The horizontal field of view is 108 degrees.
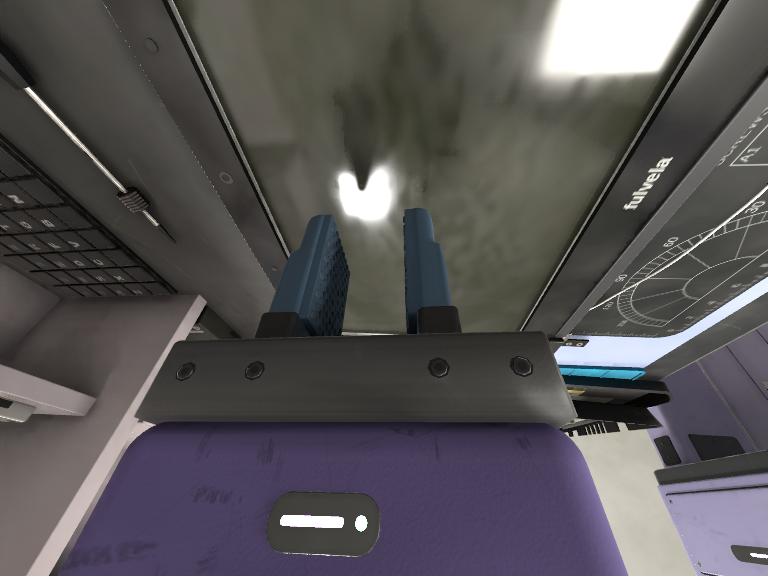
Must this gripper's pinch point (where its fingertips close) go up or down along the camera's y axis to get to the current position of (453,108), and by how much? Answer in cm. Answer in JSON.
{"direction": "up", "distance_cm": 5.4}

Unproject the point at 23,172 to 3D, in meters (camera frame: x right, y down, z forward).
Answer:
(-0.203, -0.065, 0.157)

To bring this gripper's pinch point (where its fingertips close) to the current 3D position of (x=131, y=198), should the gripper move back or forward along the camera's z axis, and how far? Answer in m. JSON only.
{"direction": "forward", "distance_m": 0.032}

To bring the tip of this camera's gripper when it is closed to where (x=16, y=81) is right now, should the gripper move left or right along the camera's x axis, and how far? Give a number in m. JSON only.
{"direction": "left", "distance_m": 0.151}

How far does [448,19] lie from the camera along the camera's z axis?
94 mm

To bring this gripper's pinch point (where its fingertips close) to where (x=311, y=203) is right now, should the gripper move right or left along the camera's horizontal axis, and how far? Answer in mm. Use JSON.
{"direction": "left", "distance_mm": 36}

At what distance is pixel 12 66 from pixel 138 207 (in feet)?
0.221

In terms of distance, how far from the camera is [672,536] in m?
1.916

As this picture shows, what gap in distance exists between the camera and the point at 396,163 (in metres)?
0.135

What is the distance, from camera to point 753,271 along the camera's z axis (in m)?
0.180

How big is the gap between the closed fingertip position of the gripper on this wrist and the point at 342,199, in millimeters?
41

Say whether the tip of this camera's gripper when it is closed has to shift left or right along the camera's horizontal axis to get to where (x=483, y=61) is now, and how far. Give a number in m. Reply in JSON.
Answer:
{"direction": "right", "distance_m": 0.041}

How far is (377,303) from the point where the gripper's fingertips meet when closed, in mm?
102

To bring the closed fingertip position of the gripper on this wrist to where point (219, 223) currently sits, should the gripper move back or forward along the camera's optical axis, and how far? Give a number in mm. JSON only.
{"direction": "forward", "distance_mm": 54}

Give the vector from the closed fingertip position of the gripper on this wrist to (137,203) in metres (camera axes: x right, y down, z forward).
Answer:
(-0.141, -0.030, 0.035)

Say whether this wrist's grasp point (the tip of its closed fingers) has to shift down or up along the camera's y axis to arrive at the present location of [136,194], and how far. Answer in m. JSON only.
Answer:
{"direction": "up", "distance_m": 0.035}

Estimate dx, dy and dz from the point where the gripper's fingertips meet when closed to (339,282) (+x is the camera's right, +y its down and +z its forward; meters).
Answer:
(-0.014, 0.018, -0.010)

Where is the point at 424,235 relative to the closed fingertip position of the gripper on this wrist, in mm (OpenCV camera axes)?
(19, 1, -29)

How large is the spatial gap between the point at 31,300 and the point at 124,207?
17.7cm
